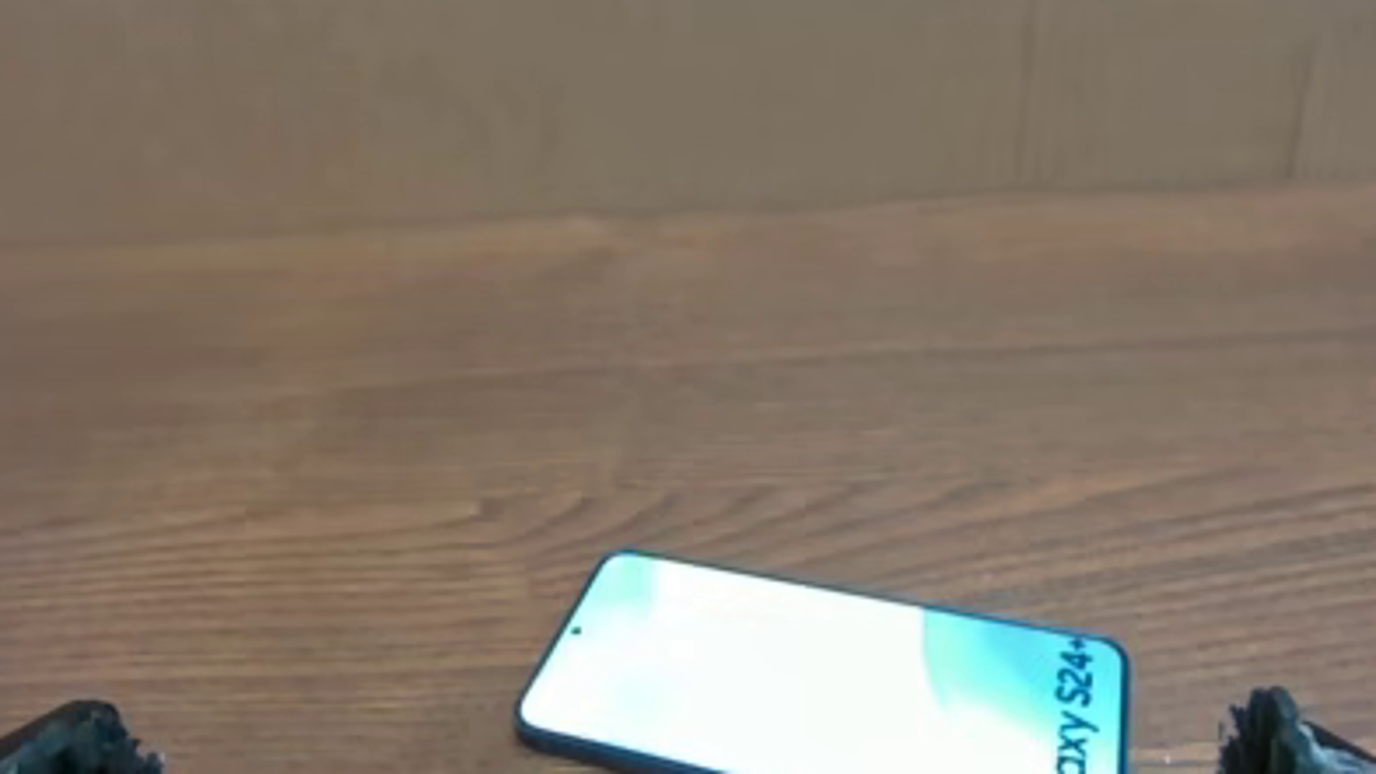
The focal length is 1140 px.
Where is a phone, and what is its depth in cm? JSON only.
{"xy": [891, 716], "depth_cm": 29.9}
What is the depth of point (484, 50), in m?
0.579
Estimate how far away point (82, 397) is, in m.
0.486
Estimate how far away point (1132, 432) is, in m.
0.417
